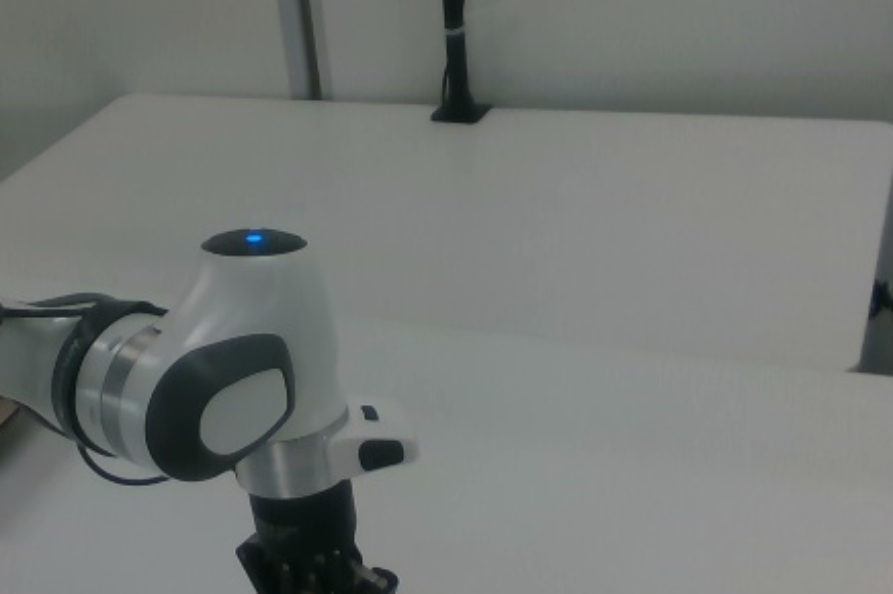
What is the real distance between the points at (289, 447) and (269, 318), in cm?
9.7
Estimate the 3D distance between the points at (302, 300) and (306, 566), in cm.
22.3
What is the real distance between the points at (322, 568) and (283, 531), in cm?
5.3
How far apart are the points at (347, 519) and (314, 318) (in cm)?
16.2
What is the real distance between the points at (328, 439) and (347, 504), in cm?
6.9
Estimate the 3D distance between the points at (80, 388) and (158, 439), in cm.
7.1
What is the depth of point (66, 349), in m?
0.794
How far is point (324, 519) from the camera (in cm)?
86.7
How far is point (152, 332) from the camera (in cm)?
76.6
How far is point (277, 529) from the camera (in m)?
0.872
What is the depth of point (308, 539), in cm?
87.1
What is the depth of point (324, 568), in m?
0.901
